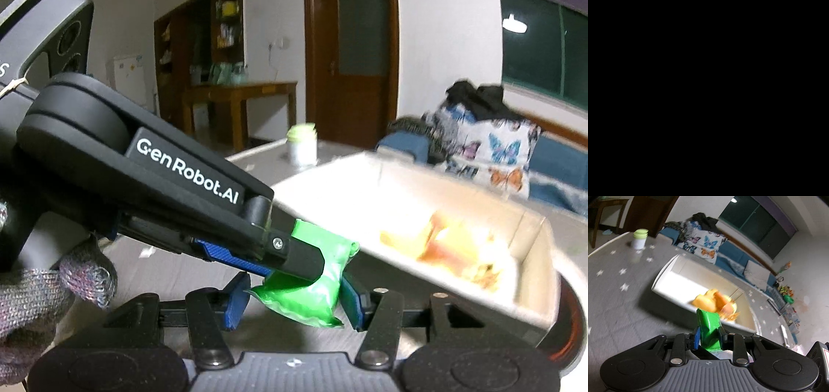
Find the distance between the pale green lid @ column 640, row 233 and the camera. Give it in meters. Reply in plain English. 0.31 meters.
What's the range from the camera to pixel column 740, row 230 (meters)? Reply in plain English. Close to 2.24 meters.
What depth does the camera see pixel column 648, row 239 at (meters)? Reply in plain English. Depth: 0.44 meters.
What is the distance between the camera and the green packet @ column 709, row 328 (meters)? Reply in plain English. It's about 0.14 meters away.
